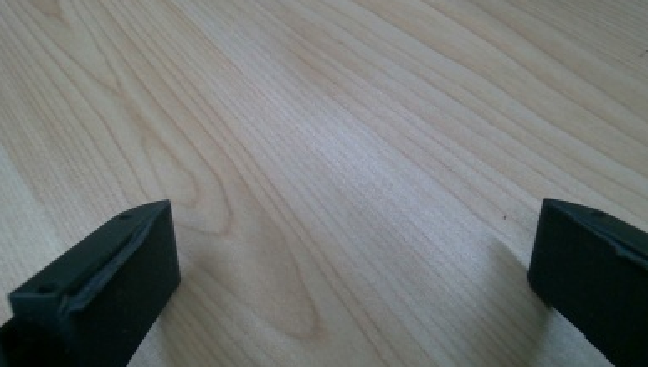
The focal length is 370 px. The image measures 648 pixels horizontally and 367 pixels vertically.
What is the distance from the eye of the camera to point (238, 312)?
0.10m

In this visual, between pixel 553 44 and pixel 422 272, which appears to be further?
pixel 553 44

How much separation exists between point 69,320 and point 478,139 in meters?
0.12

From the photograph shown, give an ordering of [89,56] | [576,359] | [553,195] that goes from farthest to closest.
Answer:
[89,56] > [553,195] > [576,359]

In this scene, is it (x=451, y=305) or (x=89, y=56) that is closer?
(x=451, y=305)

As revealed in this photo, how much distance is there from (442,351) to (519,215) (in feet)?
0.15

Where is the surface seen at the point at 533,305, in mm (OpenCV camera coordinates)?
(56, 33, 98)

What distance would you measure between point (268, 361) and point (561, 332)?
0.08 m

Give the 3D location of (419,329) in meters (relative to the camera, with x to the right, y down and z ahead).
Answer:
(0.025, 0.038, 0.094)

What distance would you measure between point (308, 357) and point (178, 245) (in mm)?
47

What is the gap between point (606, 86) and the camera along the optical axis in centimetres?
13.4

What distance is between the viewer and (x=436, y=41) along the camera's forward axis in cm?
14.2

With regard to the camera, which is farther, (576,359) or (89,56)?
(89,56)

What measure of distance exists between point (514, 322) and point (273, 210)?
7.2cm

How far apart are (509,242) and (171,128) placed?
11.1cm

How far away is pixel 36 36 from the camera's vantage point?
138 millimetres

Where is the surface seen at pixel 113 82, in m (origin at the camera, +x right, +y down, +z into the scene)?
(-0.075, -0.036, 0.128)

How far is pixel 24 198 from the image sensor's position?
0.11 metres

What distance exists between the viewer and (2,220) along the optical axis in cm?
10.4

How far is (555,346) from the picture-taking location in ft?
0.31

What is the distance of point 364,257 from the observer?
0.10m

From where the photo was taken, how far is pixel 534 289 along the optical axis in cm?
9.8

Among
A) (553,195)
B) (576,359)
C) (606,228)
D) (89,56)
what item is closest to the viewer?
(606,228)
